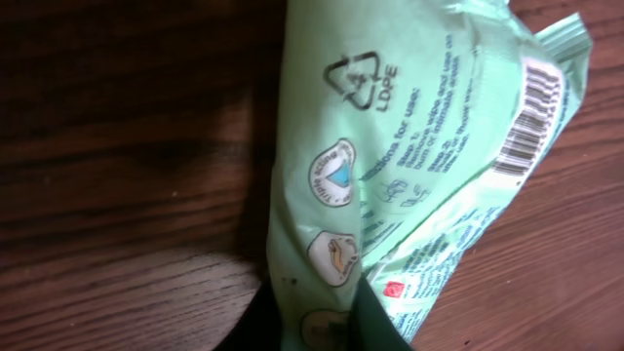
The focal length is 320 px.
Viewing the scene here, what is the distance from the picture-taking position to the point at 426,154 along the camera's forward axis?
0.245 ft

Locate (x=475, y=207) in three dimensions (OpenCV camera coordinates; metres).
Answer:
(0.046, 0.009, 0.089)

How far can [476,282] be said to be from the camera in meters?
0.15

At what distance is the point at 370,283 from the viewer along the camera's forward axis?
0.09m

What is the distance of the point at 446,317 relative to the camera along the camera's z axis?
0.16 m

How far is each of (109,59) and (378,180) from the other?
0.203 ft

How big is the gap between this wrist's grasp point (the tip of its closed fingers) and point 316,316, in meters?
0.02

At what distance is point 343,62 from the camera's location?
6.2 centimetres

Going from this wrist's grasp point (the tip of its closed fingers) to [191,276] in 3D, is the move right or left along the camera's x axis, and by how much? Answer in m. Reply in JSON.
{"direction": "left", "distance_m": 0.035}

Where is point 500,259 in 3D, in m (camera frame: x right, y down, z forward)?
(0.090, 0.040, 0.151)

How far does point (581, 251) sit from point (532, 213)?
2.74 inches

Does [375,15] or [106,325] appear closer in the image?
[375,15]

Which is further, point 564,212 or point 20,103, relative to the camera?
point 564,212

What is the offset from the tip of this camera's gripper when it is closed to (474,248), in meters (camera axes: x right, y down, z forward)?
(0.072, -0.002, 0.043)

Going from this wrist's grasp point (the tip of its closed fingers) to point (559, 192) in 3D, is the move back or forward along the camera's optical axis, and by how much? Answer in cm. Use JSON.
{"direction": "forward", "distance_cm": 4.6}

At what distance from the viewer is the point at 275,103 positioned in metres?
0.08

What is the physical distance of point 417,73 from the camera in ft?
0.22

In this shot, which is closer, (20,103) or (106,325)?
(20,103)

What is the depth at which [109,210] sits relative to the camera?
7.6 cm

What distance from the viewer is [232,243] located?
3.65 inches

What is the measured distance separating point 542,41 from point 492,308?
14.0 cm

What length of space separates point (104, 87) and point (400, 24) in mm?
61

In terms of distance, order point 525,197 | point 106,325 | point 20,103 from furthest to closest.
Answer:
1. point 525,197
2. point 106,325
3. point 20,103

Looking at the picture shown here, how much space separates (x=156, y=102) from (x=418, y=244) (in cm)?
7.6

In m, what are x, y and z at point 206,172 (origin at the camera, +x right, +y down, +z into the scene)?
(-0.027, -0.001, 0.080)

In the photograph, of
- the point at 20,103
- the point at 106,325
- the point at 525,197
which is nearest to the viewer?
the point at 20,103

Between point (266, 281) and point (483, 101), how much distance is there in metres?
0.07
